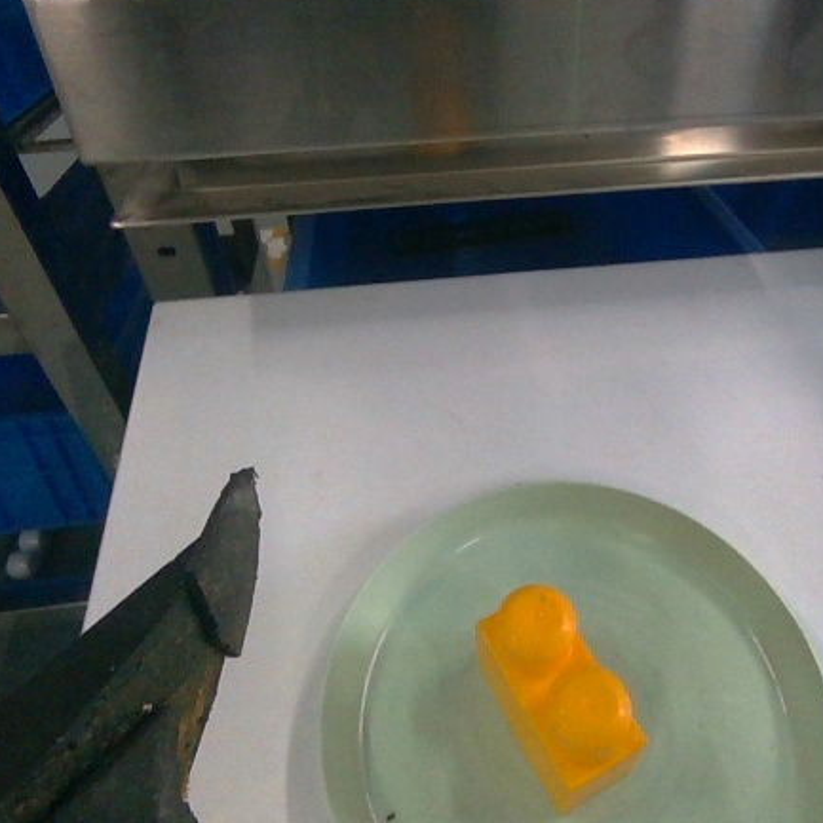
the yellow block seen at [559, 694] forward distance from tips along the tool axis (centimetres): 7.9
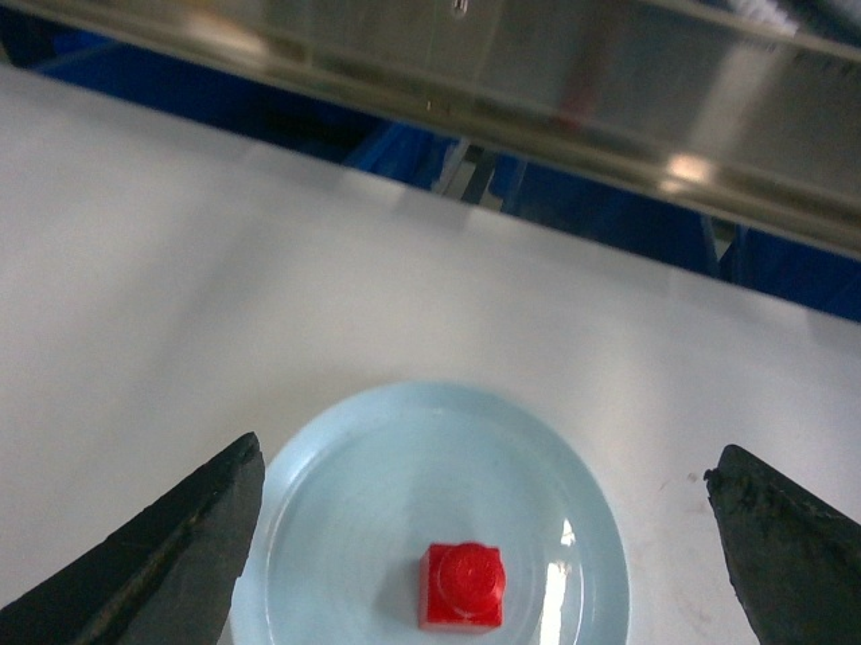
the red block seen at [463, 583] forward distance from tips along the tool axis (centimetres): 5.1
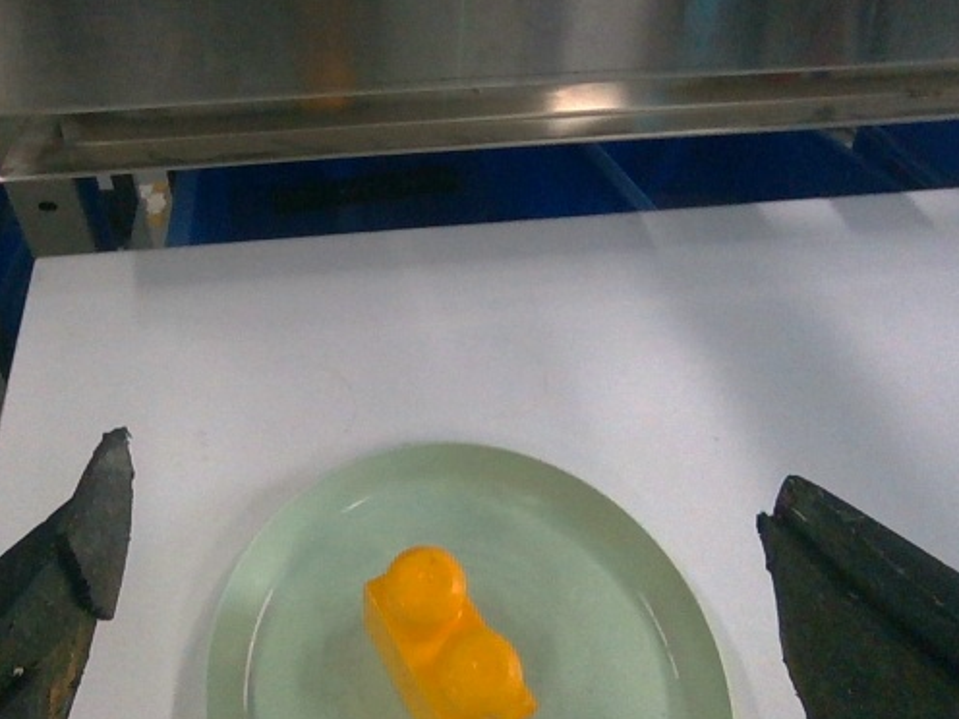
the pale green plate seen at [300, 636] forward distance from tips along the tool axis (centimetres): 11.7
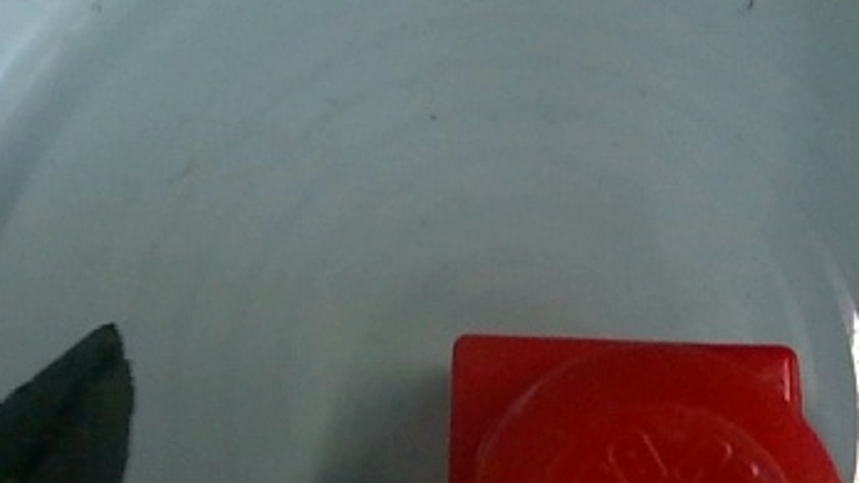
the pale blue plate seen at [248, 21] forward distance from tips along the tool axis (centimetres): 5.2
